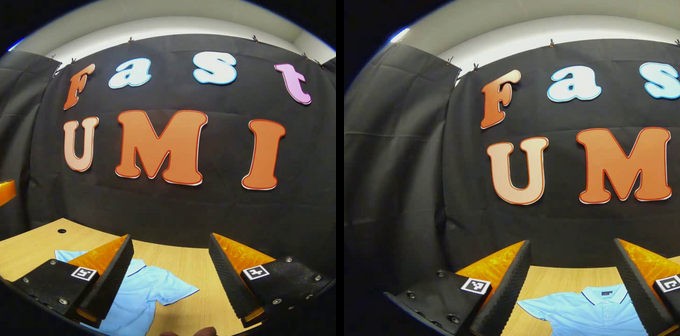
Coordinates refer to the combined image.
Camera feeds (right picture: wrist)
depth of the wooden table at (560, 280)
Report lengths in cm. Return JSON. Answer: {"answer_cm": 50.2}
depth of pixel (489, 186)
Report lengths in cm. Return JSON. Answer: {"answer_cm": 79.6}
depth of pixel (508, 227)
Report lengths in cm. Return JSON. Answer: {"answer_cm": 72.8}
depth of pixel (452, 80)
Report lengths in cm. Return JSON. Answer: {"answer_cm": 105.3}
